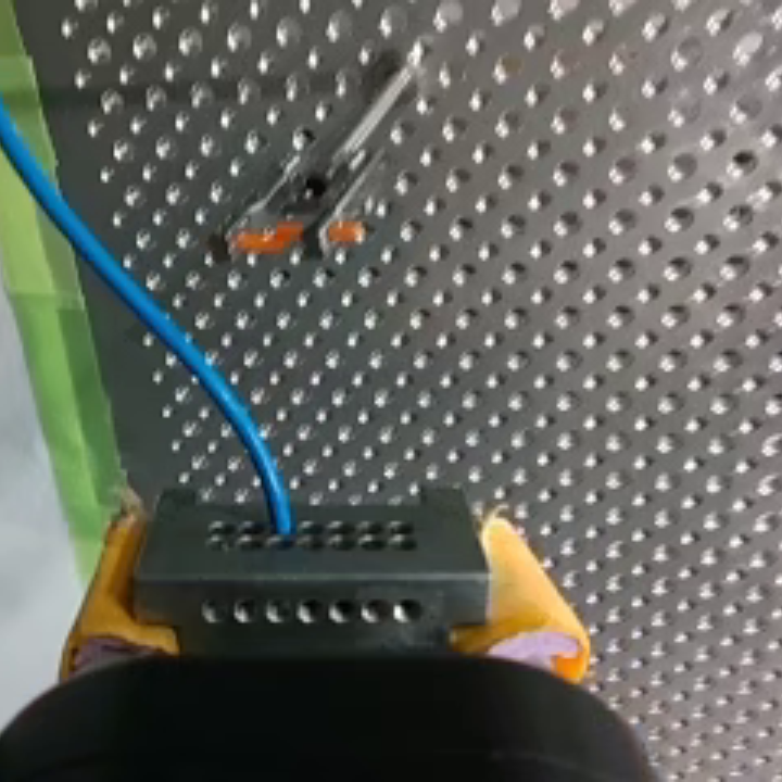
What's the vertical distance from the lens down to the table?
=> It's 0.372 m up.
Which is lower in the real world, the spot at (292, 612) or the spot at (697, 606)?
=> The spot at (697, 606) is lower.
